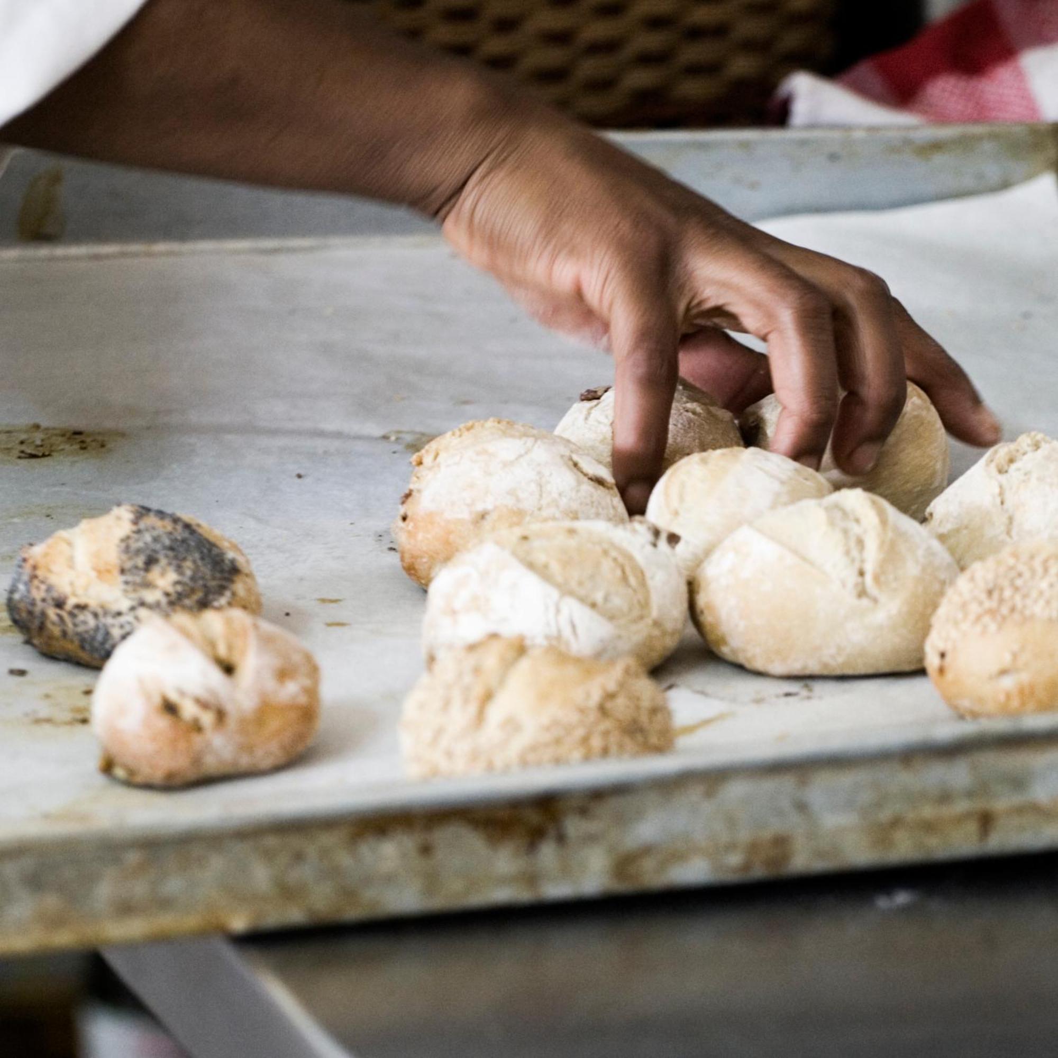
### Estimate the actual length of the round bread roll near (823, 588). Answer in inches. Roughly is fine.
3

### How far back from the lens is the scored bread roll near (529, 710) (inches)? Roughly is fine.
22

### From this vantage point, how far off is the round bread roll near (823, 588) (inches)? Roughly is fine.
25

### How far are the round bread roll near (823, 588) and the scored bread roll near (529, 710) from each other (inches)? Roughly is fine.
5

